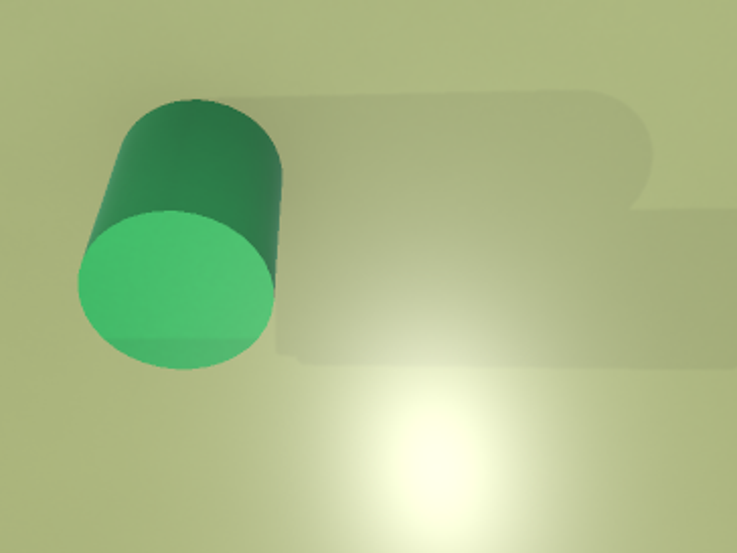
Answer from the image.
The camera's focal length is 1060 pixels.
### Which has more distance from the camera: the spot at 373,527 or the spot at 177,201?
the spot at 373,527

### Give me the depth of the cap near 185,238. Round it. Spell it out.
ten centimetres

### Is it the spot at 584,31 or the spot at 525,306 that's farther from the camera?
the spot at 525,306

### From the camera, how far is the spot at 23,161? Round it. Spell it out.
twelve centimetres

